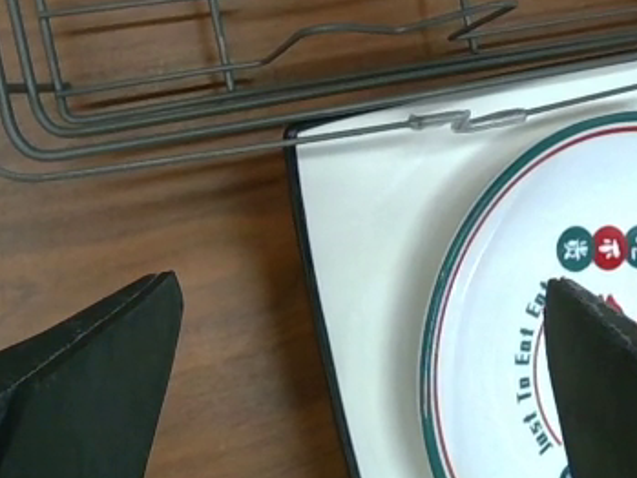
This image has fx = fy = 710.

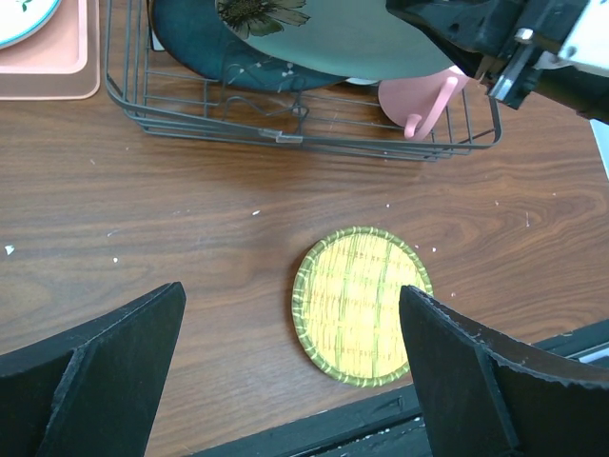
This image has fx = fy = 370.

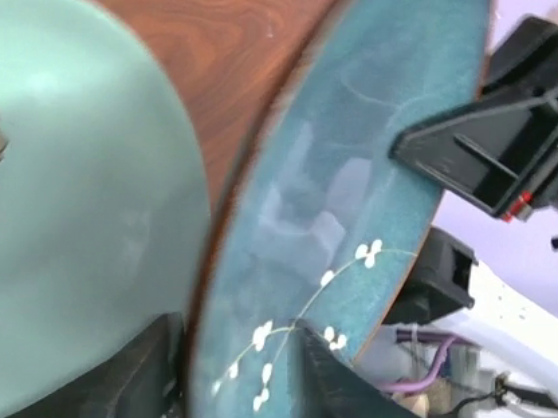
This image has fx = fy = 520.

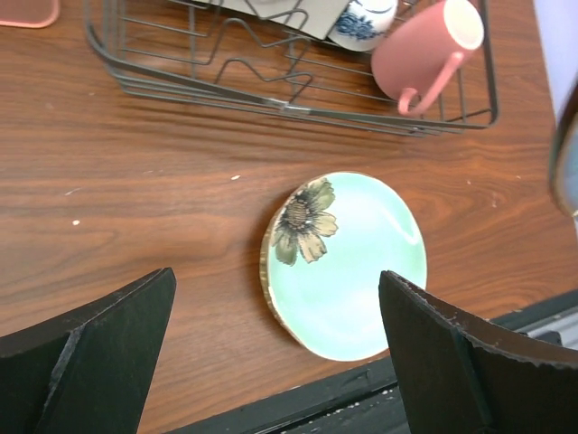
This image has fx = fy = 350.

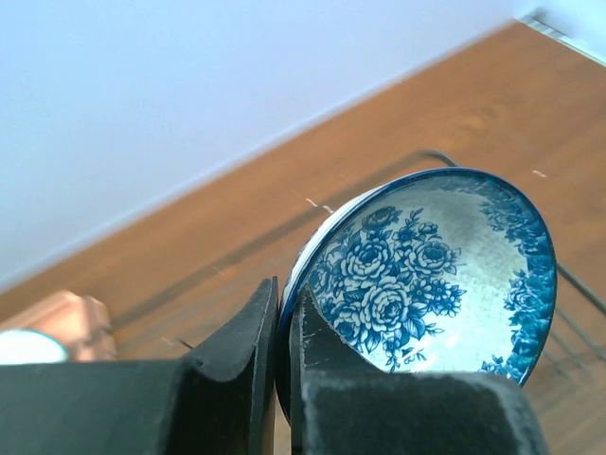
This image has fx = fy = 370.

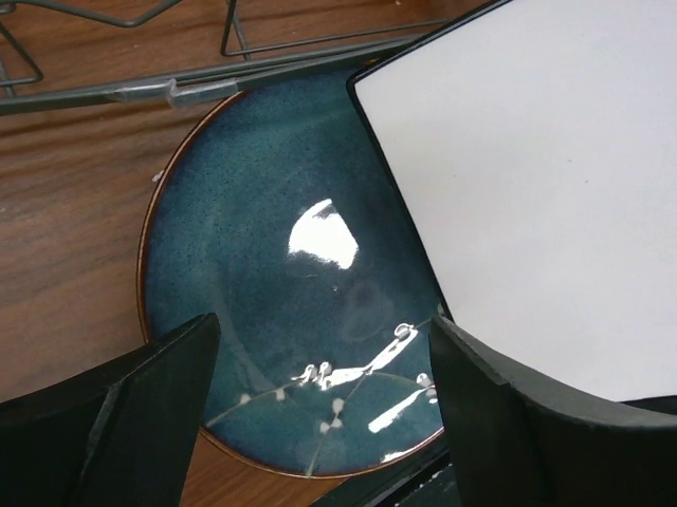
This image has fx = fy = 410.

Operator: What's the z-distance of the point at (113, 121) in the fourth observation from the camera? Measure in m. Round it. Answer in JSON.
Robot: {"estimate_m": 0.32}
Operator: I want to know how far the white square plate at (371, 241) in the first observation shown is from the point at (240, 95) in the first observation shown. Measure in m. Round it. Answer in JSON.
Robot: {"estimate_m": 0.10}
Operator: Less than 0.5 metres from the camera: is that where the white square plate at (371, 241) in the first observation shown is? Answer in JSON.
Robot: {"estimate": true}
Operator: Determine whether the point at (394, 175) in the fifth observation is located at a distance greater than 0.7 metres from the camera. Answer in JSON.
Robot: {"estimate": false}
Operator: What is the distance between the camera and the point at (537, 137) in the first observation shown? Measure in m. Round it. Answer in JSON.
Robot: {"estimate_m": 0.27}
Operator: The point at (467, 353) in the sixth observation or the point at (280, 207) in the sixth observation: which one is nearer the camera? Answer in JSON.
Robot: {"estimate": "point at (467, 353) in the sixth observation"}
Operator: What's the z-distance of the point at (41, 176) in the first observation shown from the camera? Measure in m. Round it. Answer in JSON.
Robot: {"estimate_m": 0.29}
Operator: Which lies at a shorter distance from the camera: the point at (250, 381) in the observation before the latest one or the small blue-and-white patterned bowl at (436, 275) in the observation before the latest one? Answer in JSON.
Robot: {"estimate": "point at (250, 381) in the observation before the latest one"}
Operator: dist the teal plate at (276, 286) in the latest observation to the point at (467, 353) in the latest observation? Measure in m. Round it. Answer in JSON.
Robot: {"estimate_m": 0.13}
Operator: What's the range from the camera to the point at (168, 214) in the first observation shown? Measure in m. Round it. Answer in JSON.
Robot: {"estimate_m": 0.30}
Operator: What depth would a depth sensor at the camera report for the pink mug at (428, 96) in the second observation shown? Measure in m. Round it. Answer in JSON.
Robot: {"estimate_m": 0.43}
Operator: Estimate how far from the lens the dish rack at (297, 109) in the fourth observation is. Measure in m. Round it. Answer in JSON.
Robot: {"estimate_m": 0.30}
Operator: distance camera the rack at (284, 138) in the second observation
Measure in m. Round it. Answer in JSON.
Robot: {"estimate_m": 0.34}
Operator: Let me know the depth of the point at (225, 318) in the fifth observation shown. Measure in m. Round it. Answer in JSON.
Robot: {"estimate_m": 0.43}
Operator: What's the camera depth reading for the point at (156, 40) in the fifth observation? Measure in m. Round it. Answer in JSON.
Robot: {"estimate_m": 0.39}
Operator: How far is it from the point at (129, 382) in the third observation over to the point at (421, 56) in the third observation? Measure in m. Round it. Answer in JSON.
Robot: {"estimate_m": 0.18}
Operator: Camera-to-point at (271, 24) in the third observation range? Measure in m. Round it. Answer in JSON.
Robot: {"estimate_m": 0.48}
